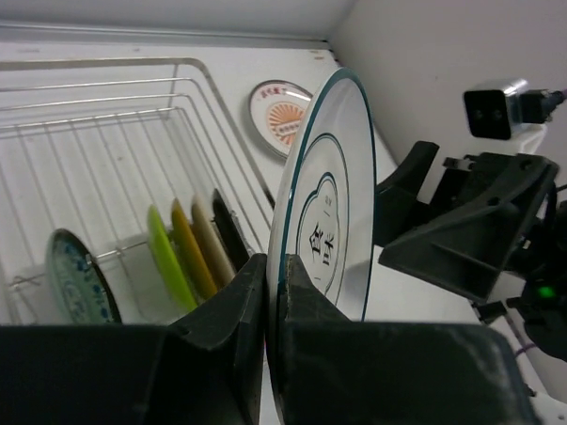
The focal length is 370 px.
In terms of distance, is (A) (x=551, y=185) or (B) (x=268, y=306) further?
(A) (x=551, y=185)

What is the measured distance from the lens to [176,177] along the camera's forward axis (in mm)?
539

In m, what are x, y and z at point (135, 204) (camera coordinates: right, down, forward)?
(-0.198, -0.011, 0.495)

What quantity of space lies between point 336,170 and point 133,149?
40.3 cm

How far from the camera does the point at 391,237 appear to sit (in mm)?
310

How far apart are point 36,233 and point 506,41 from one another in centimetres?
77.3

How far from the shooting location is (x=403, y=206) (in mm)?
309

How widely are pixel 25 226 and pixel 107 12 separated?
1.296 feet

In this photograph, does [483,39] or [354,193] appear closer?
[354,193]

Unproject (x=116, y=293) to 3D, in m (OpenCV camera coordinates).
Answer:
(-0.199, 0.097, 0.435)

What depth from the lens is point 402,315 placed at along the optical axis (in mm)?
624

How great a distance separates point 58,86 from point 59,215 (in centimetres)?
19.3

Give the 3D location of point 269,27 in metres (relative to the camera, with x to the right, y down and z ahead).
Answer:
(-0.031, -0.402, 0.806)

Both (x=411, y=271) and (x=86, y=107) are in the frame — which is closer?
(x=411, y=271)

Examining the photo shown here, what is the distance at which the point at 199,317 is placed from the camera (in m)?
0.083

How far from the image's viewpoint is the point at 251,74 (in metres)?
0.702

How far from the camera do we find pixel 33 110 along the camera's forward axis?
1.592 ft

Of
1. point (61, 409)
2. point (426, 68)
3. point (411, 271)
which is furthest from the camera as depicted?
point (426, 68)

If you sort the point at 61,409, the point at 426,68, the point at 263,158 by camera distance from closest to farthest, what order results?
the point at 61,409 < the point at 263,158 < the point at 426,68

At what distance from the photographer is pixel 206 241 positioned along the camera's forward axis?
1.220 ft

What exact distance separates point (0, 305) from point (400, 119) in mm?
789

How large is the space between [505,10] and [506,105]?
496 millimetres

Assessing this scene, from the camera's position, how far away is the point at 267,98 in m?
0.690
